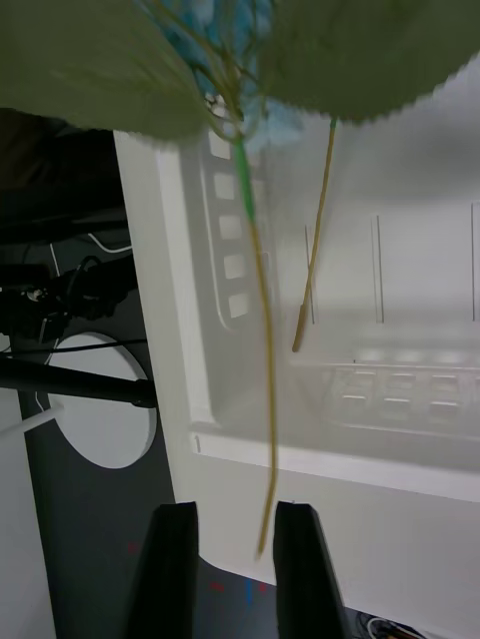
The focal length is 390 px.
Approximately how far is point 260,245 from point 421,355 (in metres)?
0.139

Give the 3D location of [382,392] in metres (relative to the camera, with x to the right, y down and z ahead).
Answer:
(0.090, 0.046, 0.244)

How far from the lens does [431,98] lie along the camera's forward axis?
0.783 ft

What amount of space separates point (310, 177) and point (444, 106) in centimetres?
9.1

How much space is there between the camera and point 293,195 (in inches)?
11.37

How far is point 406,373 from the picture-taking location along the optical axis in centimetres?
26.5

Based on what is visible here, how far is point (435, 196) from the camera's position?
0.815ft

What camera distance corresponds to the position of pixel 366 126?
0.258 m

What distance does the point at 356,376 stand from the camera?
27.3cm

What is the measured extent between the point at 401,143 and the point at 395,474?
20.2cm

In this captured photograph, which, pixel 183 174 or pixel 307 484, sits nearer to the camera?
pixel 183 174

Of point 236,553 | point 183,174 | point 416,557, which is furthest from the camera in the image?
point 236,553

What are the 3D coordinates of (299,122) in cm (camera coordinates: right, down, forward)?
(4.4, -14.0, 27.6)

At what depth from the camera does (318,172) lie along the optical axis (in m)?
0.278

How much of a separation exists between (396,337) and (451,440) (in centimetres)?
10.1

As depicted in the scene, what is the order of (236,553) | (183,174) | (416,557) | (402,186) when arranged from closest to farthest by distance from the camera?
(183,174)
(402,186)
(416,557)
(236,553)

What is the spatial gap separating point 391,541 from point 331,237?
25.1 cm

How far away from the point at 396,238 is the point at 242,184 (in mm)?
109

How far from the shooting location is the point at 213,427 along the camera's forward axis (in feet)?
0.772

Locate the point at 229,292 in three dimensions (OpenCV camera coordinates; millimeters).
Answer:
(-5, -18, 252)

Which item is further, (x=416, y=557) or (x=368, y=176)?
(x=416, y=557)

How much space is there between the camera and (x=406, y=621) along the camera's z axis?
0.325 meters

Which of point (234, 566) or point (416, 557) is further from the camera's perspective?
point (234, 566)
